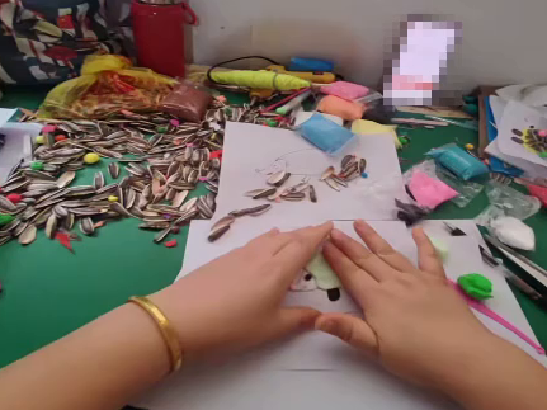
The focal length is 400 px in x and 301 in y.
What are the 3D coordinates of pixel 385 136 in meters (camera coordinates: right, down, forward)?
(0.141, -0.111, 0.485)

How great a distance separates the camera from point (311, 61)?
550 mm

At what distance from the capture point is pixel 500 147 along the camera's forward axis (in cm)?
49.8

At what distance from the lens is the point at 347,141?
0.480m

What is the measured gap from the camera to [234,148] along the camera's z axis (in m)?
0.450

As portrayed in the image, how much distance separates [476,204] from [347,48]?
35.0cm

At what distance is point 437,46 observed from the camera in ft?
1.612

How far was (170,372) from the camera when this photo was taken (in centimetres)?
30.4

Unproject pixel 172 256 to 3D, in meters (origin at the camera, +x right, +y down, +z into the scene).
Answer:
(-0.087, 0.057, 0.401)

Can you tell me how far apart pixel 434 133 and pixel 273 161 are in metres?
0.254

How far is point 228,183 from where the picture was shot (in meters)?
0.436

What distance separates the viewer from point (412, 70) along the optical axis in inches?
20.99

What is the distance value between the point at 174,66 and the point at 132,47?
0.067 m

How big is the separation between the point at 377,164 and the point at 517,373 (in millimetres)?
282

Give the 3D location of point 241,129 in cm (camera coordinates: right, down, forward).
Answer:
(-3.7, -11.4, 45.7)

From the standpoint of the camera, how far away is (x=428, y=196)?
1.457 ft
